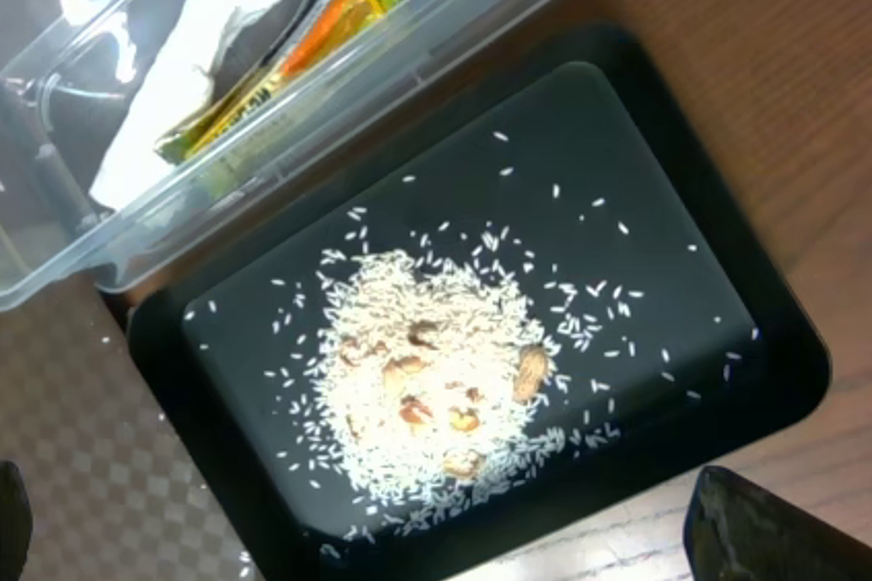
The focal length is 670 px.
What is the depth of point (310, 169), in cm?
33.7
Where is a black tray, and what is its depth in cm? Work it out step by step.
Position in the image: (576, 120)
Edge pixels: (222, 502), (730, 196)
Span in the image = sqrt((730 - 222)^2 + (502 - 196)^2) = 593 px
Actual span ≈ 28.3 cm
Distance from the camera = focal length * actual span / span in the image = 670 * 28.3 / 593 = 32.0 cm
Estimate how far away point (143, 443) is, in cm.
38.0
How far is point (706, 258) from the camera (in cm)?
30.0
